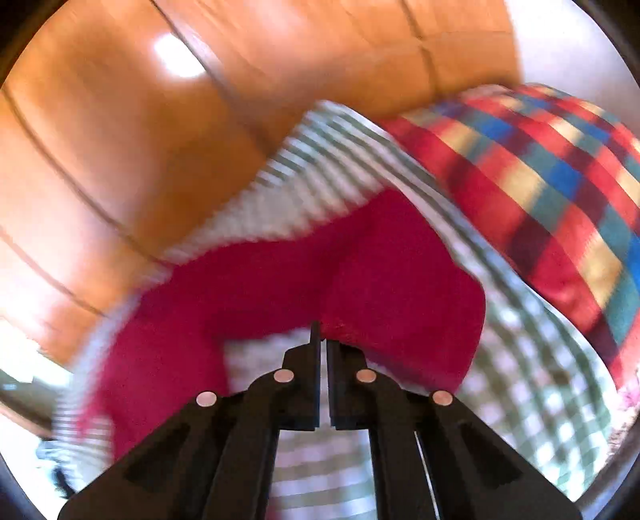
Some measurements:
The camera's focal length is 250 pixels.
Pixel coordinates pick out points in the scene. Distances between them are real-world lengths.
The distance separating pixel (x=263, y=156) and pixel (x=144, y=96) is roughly 10.5 inches.
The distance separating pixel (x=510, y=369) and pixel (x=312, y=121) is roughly 17.0 inches.
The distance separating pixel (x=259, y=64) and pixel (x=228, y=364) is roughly 17.0 inches.
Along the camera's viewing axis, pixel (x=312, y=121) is 14.5 inches out.
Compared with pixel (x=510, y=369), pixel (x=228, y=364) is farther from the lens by 4.8 inches.
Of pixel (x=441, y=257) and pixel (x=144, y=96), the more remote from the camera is pixel (x=144, y=96).
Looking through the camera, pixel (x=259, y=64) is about 11.1 inches away.
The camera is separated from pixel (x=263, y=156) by 16.8 inches.
